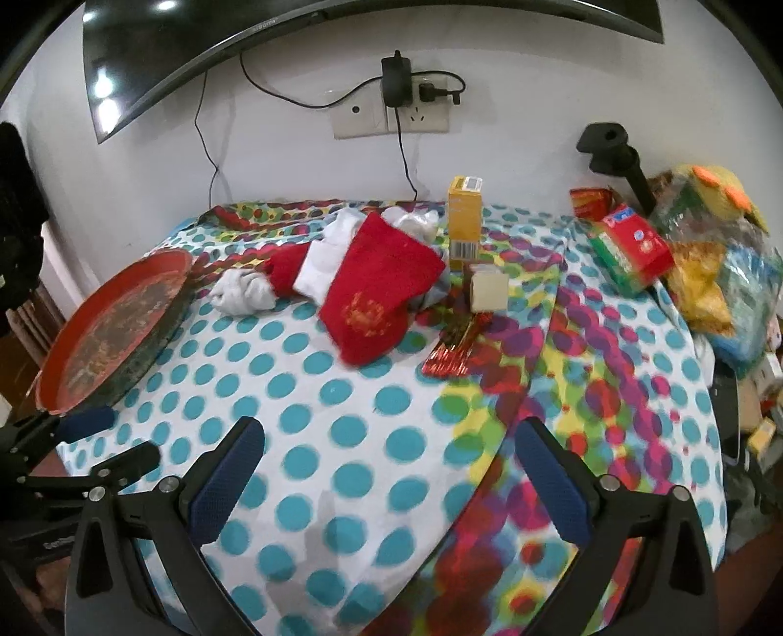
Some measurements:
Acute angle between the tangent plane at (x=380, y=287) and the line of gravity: 63°
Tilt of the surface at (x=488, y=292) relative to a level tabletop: 64°
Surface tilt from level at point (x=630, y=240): 45°
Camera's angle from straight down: 48°
